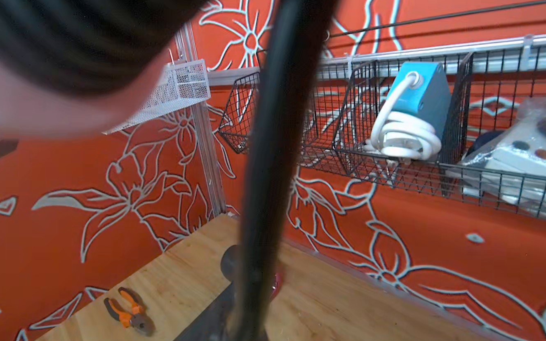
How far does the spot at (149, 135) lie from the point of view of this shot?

27.1 inches.

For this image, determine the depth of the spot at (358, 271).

24.8 inches.

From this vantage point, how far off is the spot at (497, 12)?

14.0 inches.

